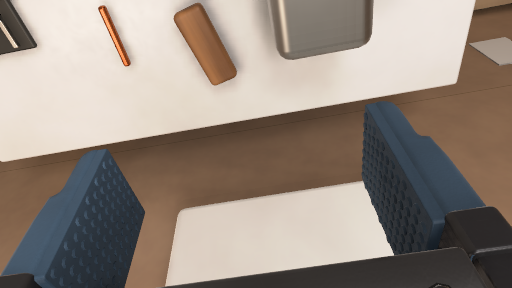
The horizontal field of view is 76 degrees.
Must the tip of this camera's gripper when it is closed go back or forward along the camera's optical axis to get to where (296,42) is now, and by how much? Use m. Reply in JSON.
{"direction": "forward", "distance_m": 0.392}

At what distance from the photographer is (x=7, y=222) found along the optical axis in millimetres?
907

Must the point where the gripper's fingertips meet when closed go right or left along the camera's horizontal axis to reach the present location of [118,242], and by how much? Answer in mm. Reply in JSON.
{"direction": "left", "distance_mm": 45}

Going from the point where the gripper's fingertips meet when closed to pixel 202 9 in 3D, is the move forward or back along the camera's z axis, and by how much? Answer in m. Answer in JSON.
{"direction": "forward", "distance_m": 0.465}

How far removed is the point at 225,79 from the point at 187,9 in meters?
0.15

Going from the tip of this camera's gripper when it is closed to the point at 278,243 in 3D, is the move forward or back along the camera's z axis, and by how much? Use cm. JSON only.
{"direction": "forward", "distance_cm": 48.1}

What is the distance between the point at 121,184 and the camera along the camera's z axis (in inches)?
5.06

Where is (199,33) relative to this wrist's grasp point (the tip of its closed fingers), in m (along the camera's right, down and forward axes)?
(-0.101, -0.216, 0.486)

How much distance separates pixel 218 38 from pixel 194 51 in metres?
0.05

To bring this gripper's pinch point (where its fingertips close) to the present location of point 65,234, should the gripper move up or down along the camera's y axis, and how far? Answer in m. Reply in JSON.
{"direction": "down", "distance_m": 0.018}

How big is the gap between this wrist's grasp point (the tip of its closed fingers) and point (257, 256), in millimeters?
508

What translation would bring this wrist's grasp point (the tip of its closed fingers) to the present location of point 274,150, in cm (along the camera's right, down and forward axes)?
(5.9, 1.1, 81.4)

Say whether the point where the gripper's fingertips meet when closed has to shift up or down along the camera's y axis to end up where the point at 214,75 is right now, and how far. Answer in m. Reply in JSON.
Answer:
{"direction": "up", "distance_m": 0.148}

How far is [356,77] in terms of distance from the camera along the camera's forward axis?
0.72m

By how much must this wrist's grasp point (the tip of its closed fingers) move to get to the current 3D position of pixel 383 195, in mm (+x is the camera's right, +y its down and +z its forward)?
(48, 9, -21)

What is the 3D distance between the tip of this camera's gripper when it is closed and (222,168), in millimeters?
801

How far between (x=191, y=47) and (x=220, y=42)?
0.06 meters

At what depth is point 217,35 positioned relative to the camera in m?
0.63

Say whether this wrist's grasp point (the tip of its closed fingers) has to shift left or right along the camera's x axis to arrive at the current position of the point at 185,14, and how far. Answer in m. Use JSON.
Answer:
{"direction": "left", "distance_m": 0.122}

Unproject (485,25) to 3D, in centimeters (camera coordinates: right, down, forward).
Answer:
(92.0, -47.5, 131.5)
